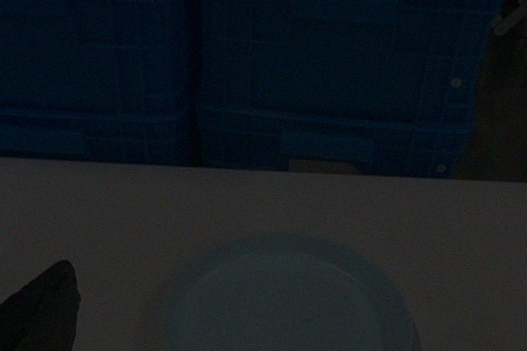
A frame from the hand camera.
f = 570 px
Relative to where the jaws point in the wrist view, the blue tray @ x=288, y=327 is 0.258 meters down.
